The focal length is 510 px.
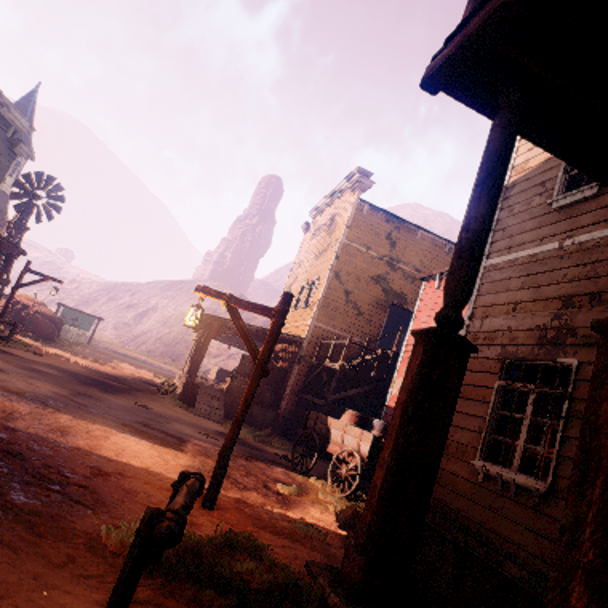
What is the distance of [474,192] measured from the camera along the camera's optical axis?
3636 mm

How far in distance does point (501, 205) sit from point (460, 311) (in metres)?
6.03

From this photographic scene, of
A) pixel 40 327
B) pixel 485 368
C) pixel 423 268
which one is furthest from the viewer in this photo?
pixel 40 327

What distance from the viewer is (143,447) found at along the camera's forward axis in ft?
34.8

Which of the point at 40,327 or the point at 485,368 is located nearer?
the point at 485,368

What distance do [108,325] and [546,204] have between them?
77909mm

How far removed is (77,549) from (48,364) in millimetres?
15863

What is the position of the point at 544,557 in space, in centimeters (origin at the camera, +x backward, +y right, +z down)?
(-532, 252, 260)

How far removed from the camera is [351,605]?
2.91 metres

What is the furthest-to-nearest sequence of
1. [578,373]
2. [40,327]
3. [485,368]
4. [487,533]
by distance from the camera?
[40,327] → [485,368] → [487,533] → [578,373]

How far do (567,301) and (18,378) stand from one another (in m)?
12.9

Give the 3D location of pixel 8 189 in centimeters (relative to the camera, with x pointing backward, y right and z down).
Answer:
(-4630, -2549, -1025)

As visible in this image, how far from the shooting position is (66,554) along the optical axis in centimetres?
487

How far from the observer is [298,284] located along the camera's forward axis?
94.3 feet

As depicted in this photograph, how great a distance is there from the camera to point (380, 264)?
2355cm

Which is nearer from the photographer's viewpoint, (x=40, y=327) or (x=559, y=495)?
(x=559, y=495)

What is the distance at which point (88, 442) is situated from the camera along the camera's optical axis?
9.45 meters

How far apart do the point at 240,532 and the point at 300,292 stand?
68.0 ft

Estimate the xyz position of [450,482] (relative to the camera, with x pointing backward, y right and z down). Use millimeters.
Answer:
(-7314, 2116, 2492)

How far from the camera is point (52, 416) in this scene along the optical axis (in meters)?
10.5

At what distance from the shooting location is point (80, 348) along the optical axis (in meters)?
35.3

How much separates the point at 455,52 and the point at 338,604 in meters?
3.65

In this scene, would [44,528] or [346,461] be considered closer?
[44,528]
